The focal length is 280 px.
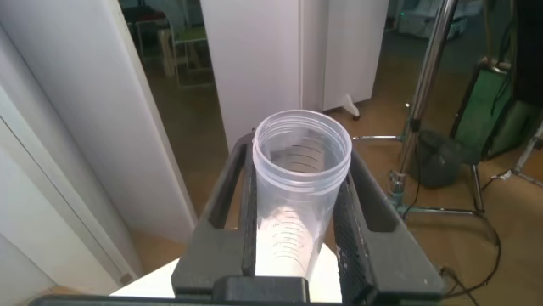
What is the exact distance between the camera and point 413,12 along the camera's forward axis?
3.129m

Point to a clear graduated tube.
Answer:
[301, 188]

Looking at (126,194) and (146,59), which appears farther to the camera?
(146,59)

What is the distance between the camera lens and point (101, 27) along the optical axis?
0.634 m

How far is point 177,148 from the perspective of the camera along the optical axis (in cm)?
174.1

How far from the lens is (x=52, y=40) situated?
0.664m

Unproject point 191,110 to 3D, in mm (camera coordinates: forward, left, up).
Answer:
(2088, 593, 347)

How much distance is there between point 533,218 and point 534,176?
0.283m

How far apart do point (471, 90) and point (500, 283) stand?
0.895m

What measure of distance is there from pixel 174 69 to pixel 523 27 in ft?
7.458

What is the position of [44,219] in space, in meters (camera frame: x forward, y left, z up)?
(0.676, 0.558, -0.158)

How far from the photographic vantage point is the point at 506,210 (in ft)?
3.956

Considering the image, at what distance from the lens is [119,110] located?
780mm

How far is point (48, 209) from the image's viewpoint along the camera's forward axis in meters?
0.655

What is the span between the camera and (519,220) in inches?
45.78

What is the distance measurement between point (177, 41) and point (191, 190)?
3.933ft

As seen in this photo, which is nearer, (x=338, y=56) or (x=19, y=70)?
(x=19, y=70)

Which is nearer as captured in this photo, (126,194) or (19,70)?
(19,70)
